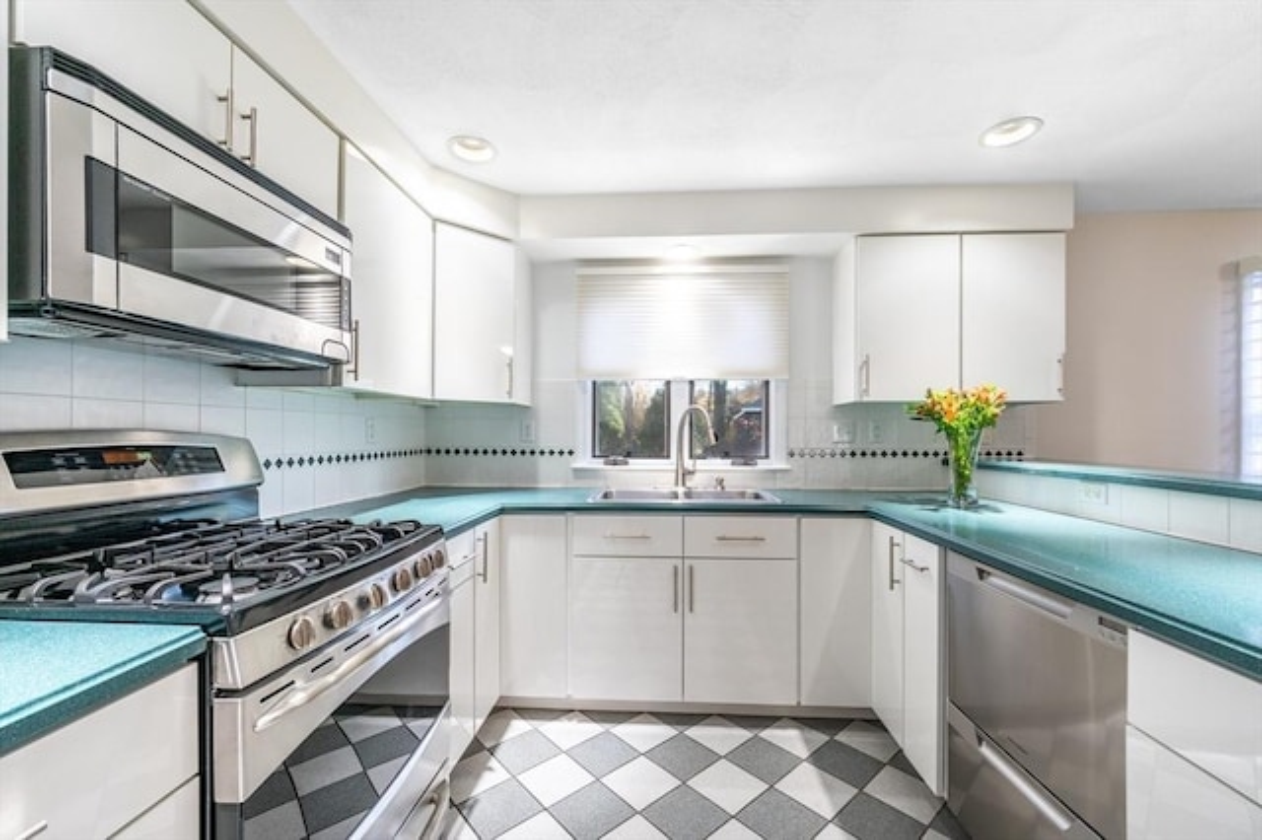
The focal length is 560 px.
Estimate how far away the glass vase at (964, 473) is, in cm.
216.0
